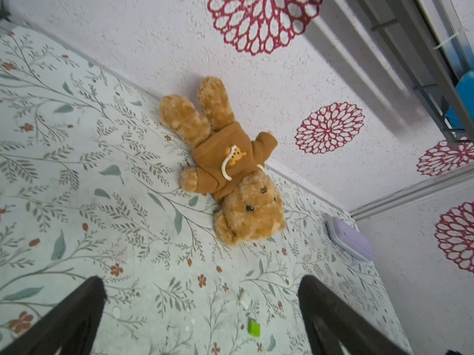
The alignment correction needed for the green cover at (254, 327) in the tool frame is 7 cm to the right and 26 cm down.
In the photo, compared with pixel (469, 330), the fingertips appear higher.
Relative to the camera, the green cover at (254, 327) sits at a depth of 32 cm.
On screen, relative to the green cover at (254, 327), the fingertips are higher.
